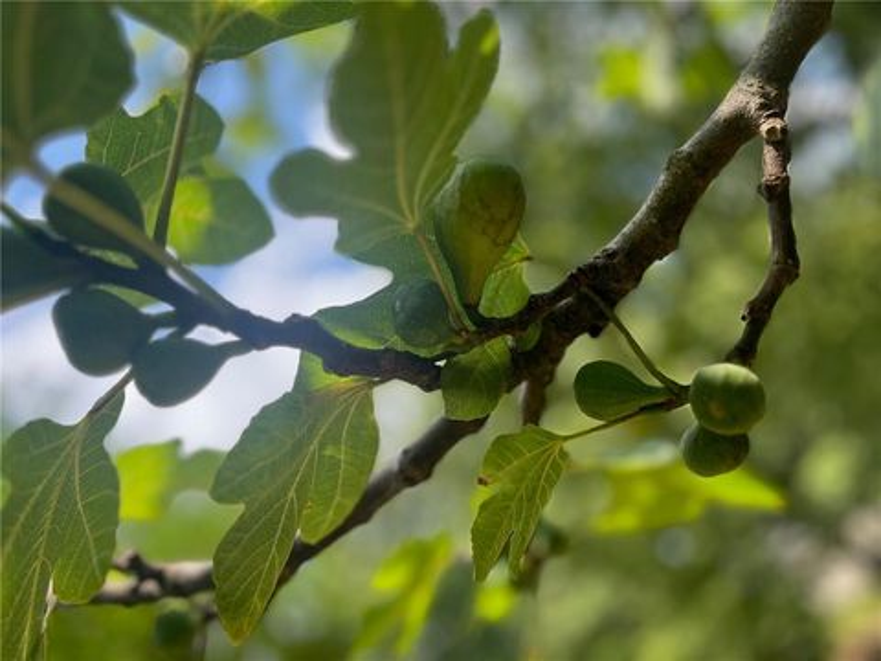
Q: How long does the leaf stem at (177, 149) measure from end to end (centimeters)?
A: 6.6 cm
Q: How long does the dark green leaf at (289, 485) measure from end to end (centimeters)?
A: 10.3 cm
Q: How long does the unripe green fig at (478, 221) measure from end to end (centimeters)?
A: 4.9 cm
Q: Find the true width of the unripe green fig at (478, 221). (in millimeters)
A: 29 mm
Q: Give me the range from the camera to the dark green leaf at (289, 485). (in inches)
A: 25.6 in
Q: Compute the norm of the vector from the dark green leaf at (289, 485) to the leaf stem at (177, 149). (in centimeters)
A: 13.9 cm
